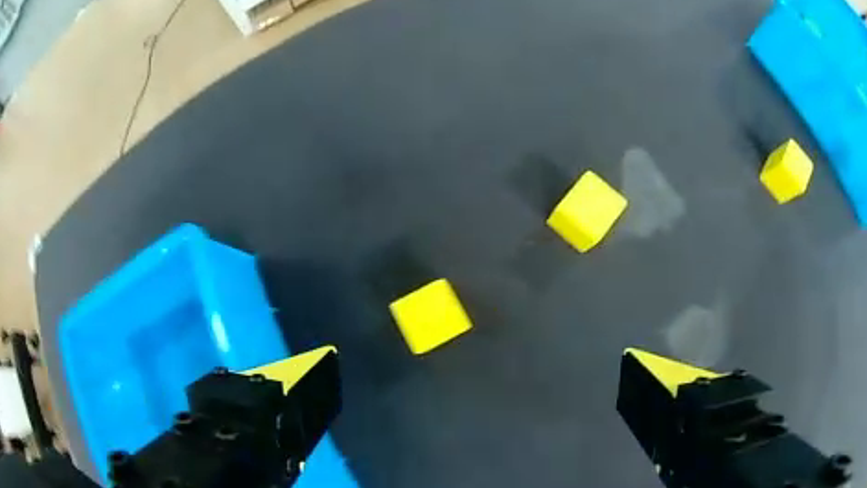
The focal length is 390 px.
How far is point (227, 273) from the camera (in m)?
0.17
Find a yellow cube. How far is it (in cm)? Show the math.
Position in the image: (593, 205)
Opposite edges: (566, 196), (608, 229)
Size in pixels = sqrt((608 - 566)^2 + (229 - 196)^2) = 53 px
Physical size ≈ 3.0 cm
Depth = focal length * physical size / size in pixels = 390 * 3.0 / 53 = 22.1 cm
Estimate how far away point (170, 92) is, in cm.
112.0
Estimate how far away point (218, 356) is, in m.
0.20
